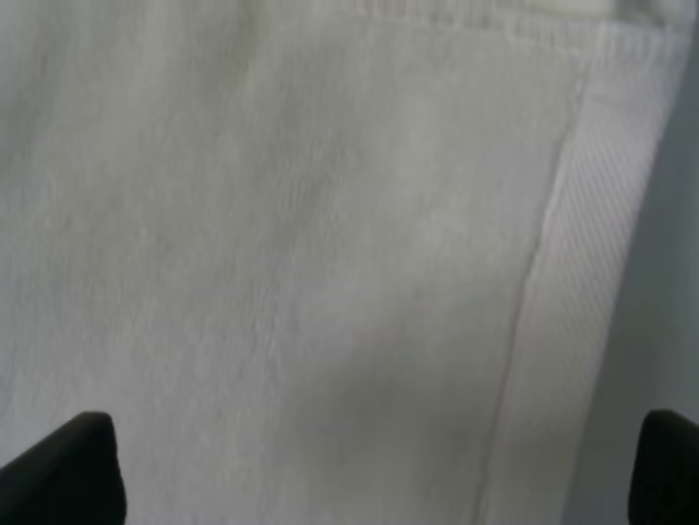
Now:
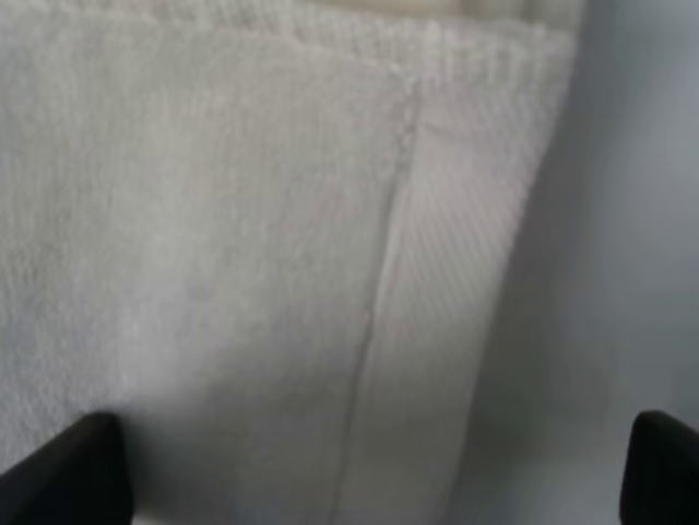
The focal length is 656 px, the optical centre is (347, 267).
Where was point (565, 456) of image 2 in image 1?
[677, 398]
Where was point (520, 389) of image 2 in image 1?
[641, 333]
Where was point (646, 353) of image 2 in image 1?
out of view
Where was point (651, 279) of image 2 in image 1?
out of view
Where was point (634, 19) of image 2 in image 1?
out of view
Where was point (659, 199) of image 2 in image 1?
out of view
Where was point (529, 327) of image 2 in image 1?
[649, 279]
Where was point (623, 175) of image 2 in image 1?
out of view
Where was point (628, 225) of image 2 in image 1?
out of view
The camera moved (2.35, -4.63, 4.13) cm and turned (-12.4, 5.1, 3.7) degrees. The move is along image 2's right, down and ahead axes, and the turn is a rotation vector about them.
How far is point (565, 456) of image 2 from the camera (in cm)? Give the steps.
In image 1: (677, 398)
Lens distortion: small
Corrected for the turn = (677, 398) rotated by (12.4, -5.1, -3.7) degrees = (605, 234)
Disparity in y = 234 - 456 = -222 px
Pixels from centre = 234 - 267 = -33 px
Depth = (focal length * move down - pixels from centre * move ahead) / disparity = (656 * (-4.63) - (-33) * 4.13) / (-222) = (-3037.28 - (-136.29)) / (-222) = -2900.99 / (-222) = 13.1 cm
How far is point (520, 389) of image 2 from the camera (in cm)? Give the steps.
In image 1: (641, 333)
Lens distortion: small
Corrected for the turn = (641, 333) rotated by (12.4, -5.1, -3.7) degrees = (573, 174)
Disparity in y = 174 - 389 = -215 px
Pixels from centre = 174 - 267 = -93 px
Depth = (focal length * move down - pixels from centre * move ahead) / disparity = (656 * (-4.63) - (-93) * 4.13) / (-215) = (-3037.28 - (-384.09)) / (-215) = -2653.19 / (-215) = 12.3 cm
